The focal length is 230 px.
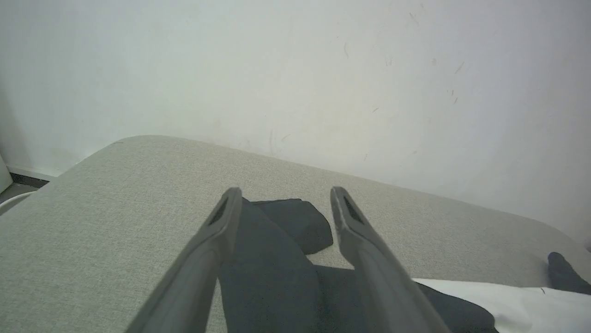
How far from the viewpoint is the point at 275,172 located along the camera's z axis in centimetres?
41.4

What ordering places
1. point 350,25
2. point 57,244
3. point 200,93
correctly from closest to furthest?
point 57,244, point 350,25, point 200,93

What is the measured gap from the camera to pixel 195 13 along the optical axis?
470mm

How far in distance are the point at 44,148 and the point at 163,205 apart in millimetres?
692

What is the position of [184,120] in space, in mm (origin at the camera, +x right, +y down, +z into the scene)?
(-284, -106, 593)

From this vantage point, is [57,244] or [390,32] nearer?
[57,244]

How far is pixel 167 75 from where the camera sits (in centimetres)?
53.5

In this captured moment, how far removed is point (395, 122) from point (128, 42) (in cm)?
66.1

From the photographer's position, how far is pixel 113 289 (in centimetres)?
19.0

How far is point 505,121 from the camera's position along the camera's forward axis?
0.56 metres

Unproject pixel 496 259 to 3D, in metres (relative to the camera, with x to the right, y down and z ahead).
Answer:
(0.308, 0.148, 0.331)

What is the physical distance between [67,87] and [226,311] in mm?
708

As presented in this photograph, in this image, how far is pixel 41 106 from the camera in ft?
1.90

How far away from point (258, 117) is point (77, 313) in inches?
18.91

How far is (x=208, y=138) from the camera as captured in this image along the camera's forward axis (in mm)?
614

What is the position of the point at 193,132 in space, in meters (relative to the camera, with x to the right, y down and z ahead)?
(-0.267, -0.078, 0.607)

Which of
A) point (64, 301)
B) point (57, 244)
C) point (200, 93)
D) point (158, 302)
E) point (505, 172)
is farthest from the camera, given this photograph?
point (505, 172)

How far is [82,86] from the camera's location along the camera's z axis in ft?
1.81

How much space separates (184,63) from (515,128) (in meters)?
0.85

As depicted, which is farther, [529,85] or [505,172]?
[505,172]

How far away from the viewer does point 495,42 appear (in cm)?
47.4

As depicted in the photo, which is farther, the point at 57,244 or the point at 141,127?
the point at 141,127

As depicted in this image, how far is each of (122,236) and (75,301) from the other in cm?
6.9
